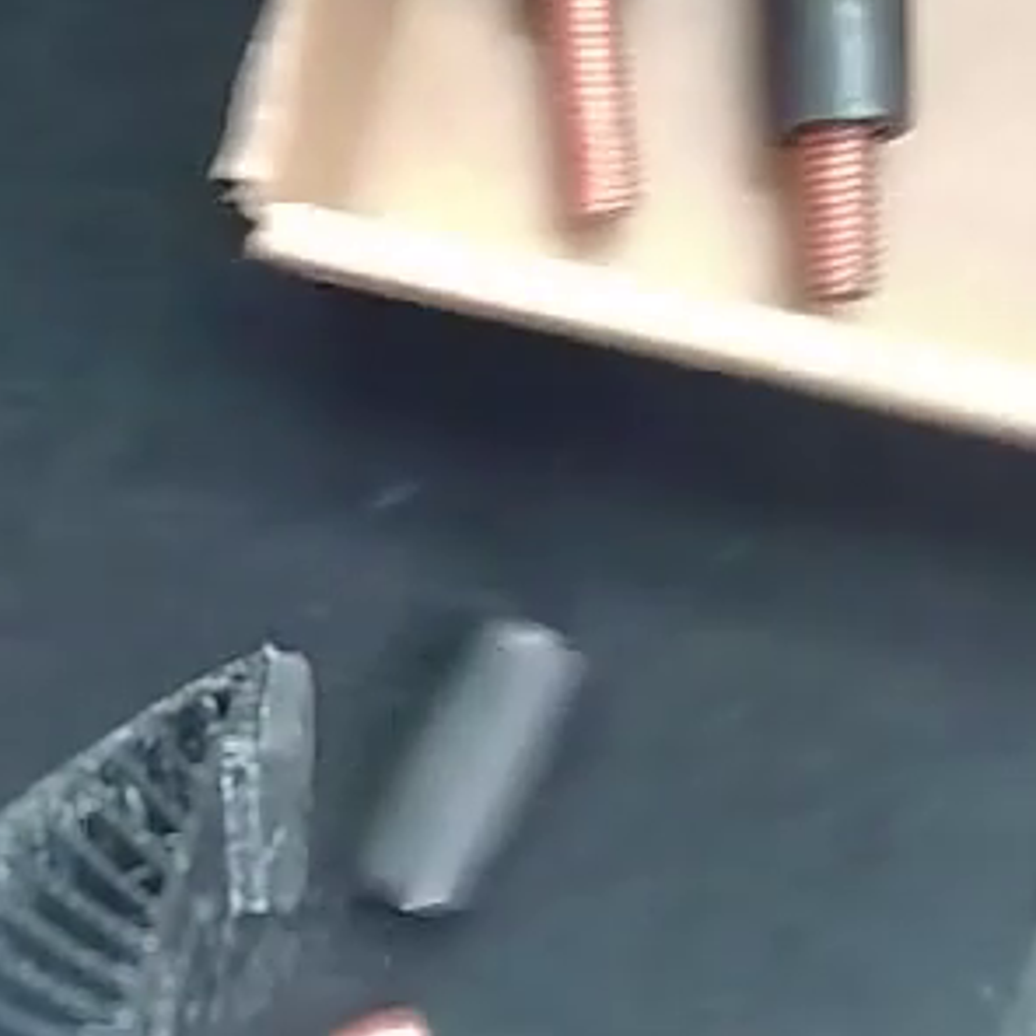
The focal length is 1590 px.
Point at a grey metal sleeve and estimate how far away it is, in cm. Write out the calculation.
Position in the image: (481, 754)
Endpoints: (396, 904), (551, 630)
Size in the image = sqrt((551 - 396)^2 + (904 - 630)^2) = 315 px
Real size ≈ 4.1 cm
Distance from the camera = focal length * real size / size in the image = 1590 * 4.1 / 315 = 20.7 cm
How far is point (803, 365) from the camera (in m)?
0.170
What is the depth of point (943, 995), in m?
0.209
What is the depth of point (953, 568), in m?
0.210
